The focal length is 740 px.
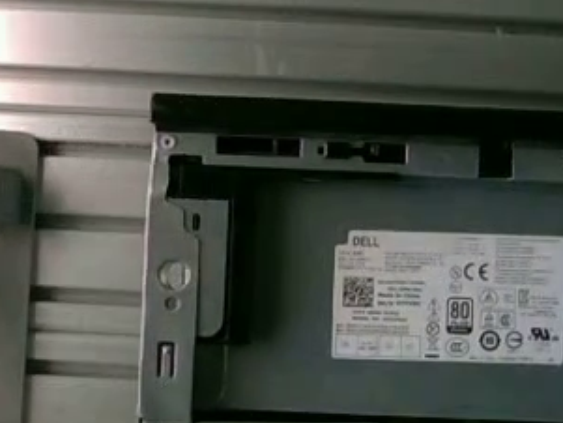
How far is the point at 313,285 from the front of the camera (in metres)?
0.248

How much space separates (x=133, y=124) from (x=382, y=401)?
0.220 metres

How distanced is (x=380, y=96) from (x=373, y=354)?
195mm

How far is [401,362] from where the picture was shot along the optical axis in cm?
24.9

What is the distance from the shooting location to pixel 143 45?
1.319 feet

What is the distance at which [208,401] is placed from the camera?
0.244m

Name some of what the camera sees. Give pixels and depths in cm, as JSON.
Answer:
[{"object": "grey power supply", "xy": [433, 296], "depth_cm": 25.0}]

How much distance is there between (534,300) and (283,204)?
0.293 feet

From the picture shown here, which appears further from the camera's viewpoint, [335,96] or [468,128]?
[335,96]

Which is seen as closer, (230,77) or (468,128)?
(468,128)

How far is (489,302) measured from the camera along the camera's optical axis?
0.251 metres

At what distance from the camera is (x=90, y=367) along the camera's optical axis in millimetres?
402

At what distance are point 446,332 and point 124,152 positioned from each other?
219 mm

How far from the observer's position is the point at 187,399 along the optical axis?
0.232 metres

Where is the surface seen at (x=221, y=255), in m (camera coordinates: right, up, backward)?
(-0.019, -0.014, -0.234)

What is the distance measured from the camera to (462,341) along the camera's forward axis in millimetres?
250

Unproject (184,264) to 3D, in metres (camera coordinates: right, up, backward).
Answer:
(-0.031, -0.017, -0.232)
